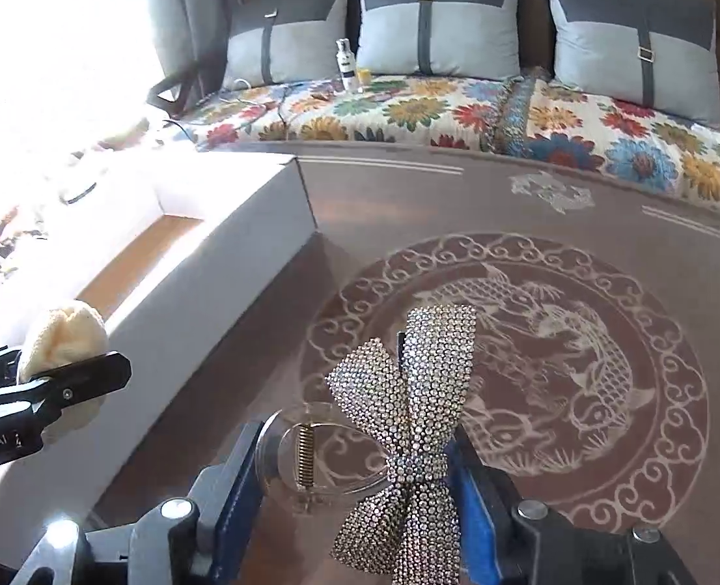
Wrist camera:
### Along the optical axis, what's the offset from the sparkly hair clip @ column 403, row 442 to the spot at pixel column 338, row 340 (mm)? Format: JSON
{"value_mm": 248}

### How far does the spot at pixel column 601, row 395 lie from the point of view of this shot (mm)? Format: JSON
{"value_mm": 264}

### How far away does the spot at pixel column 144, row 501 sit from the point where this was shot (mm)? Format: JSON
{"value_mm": 260}

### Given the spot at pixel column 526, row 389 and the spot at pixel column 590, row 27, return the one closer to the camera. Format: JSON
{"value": "spot at pixel column 526, row 389"}

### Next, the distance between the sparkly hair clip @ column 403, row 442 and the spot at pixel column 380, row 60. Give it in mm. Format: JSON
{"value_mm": 1329}

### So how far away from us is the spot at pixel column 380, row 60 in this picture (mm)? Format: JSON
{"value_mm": 1160}

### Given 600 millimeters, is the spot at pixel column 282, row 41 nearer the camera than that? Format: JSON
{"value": false}

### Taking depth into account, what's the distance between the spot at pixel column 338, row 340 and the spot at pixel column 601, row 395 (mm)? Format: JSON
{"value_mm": 227}

